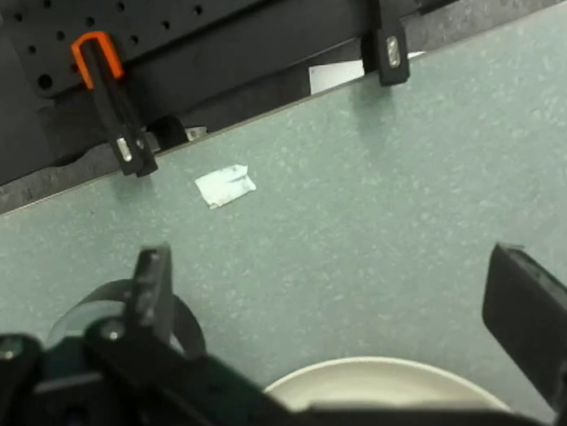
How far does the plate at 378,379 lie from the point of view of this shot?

around 46.3 cm

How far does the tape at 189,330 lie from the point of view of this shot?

around 45.4 cm

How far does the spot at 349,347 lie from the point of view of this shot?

around 47.2 cm

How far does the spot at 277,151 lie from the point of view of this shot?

around 44.8 cm

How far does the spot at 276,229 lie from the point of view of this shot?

around 45.9 cm

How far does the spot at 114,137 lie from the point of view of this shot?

around 40.6 cm

